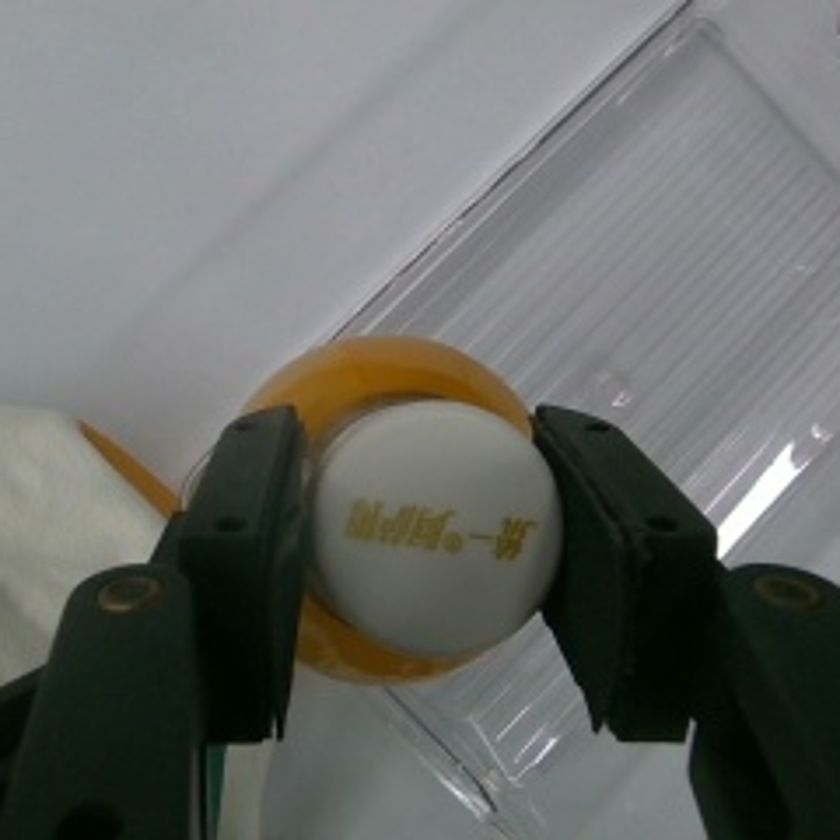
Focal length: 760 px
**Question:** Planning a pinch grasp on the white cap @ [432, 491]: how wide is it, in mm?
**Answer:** Approx. 30 mm.

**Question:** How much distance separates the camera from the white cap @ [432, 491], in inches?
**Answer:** Approx. 3.6 in.

